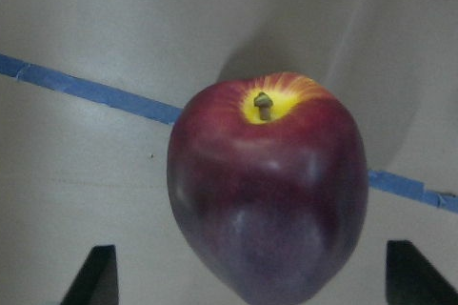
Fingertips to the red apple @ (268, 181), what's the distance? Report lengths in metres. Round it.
~0.04 metres

